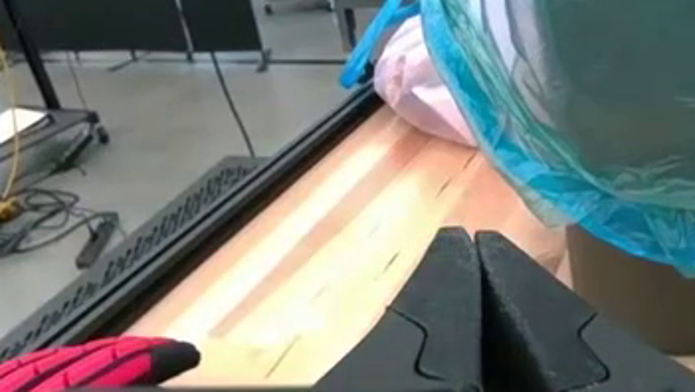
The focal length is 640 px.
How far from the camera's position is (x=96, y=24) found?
4279mm

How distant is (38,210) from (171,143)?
57.7 centimetres

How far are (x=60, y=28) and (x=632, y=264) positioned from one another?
15.570 feet

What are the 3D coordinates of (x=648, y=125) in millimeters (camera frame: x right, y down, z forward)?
(113, -26, 228)

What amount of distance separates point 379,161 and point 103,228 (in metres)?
1.948

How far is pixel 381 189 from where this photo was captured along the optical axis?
46.4cm

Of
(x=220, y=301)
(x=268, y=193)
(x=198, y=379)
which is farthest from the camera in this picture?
(x=268, y=193)

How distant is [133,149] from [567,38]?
2817mm

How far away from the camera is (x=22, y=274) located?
212.1 cm

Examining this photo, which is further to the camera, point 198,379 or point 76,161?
point 76,161

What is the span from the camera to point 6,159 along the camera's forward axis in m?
2.777

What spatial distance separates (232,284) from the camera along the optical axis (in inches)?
15.94

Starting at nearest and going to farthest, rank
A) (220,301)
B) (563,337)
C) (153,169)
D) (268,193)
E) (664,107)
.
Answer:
(563,337)
(664,107)
(220,301)
(268,193)
(153,169)

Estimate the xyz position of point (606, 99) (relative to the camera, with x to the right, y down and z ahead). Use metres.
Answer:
(0.097, -0.036, 0.229)

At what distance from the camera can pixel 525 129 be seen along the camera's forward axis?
0.266 m

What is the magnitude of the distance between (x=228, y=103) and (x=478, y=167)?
9.012 ft

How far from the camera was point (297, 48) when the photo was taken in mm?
3678

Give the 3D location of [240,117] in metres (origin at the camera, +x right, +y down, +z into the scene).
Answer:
(-0.465, -0.351, 2.904)

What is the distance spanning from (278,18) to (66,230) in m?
2.508

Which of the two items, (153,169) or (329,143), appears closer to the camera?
(329,143)

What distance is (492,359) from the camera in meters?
0.085

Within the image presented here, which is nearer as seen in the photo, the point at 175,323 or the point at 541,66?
the point at 541,66

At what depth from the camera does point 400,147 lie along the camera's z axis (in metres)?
0.514
